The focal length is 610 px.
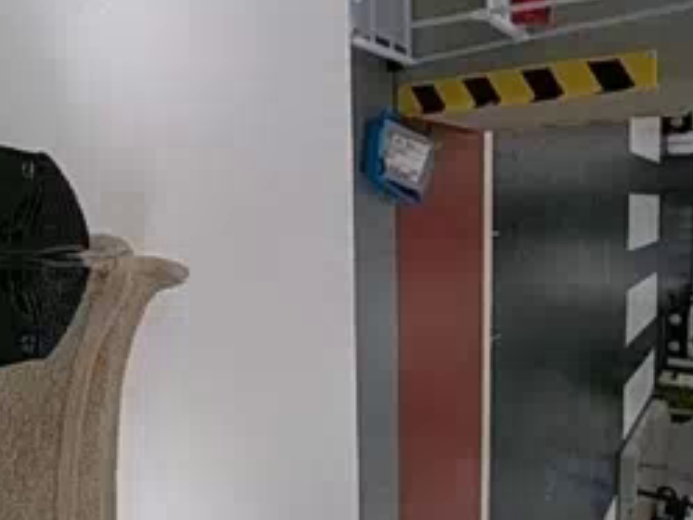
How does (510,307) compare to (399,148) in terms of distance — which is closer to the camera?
(399,148)

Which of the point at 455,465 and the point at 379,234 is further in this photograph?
the point at 455,465

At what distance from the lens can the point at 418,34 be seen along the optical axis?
79.69 inches

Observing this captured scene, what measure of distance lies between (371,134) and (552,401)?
8.953 feet

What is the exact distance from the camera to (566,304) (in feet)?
13.721

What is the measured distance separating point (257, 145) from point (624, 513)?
22.463 ft

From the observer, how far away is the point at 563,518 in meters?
4.348

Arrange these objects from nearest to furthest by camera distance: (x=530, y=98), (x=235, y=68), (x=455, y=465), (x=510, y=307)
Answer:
(x=235, y=68)
(x=530, y=98)
(x=455, y=465)
(x=510, y=307)

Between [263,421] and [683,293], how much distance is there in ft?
35.024

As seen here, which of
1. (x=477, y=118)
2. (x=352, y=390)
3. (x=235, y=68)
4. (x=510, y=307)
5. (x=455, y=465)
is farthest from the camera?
(x=510, y=307)

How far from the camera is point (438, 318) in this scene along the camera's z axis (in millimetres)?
2500

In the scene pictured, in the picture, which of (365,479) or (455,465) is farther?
(455,465)

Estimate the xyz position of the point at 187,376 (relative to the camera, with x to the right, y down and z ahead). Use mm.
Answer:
(-87, 64, 323)

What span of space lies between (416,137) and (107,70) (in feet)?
5.865

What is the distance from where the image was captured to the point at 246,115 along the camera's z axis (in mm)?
352

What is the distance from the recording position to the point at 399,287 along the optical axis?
2216mm

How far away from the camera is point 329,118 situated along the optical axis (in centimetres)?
42.1

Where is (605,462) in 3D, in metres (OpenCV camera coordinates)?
(2.215, 1.754, 5.418)

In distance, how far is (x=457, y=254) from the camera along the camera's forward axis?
265.9 cm

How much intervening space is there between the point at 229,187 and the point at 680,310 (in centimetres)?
993.2

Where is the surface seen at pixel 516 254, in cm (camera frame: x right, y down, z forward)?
(89.0, -3.1, 329.9)

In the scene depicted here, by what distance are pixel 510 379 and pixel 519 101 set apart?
1805 mm

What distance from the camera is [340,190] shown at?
0.437 metres
